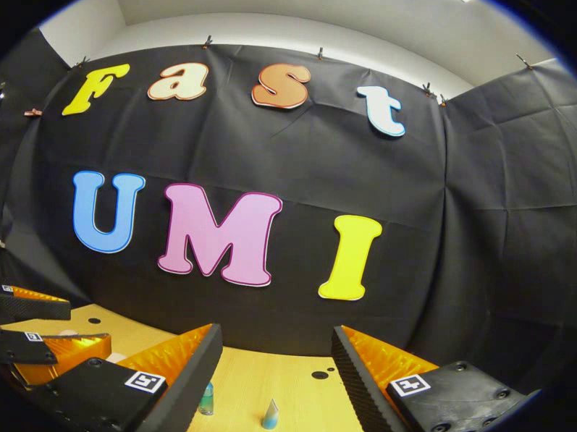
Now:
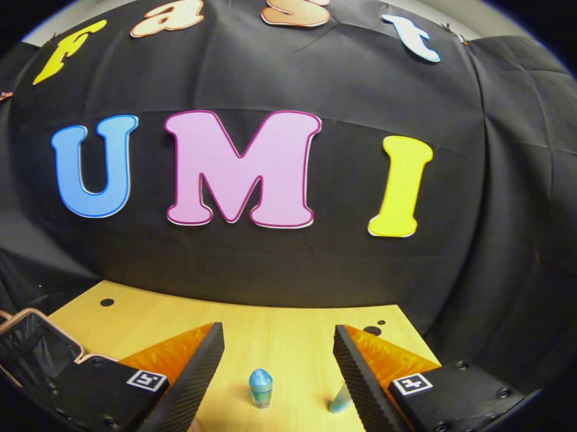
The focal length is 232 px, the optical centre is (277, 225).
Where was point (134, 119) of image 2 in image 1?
[142, 180]
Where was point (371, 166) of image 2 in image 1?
[323, 240]
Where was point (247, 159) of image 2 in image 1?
[223, 229]
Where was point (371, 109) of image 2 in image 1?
[329, 191]
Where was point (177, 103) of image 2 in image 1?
[176, 173]
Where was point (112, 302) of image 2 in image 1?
[99, 321]
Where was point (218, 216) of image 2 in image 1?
[196, 269]
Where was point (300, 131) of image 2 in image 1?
[264, 211]
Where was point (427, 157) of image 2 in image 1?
[376, 232]
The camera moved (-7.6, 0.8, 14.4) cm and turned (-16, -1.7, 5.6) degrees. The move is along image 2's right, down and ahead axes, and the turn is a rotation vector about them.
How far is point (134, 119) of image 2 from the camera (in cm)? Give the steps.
In image 1: (142, 180)
Lens distortion: too large to triangulate
Estimated depth ~ 44.0 cm
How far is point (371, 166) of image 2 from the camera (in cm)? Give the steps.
In image 1: (323, 240)
Lens distortion: too large to triangulate
Estimated depth ~ 50.9 cm
